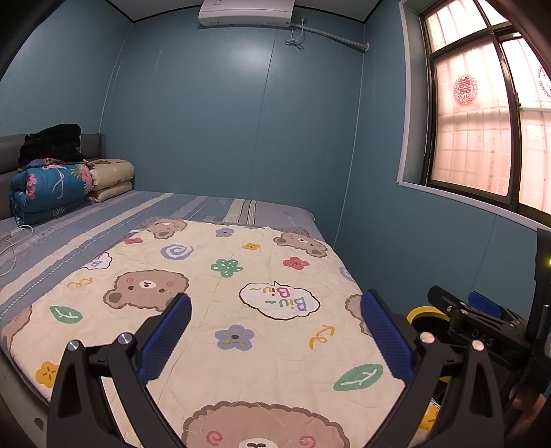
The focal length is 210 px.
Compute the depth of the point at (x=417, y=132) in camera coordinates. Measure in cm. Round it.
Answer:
91
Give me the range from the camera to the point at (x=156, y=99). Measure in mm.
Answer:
1522
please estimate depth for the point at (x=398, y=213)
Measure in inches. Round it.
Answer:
39
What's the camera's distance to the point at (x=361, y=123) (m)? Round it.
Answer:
1.55
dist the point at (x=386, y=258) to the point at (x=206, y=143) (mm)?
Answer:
1683
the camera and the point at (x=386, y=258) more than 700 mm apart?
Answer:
Yes.
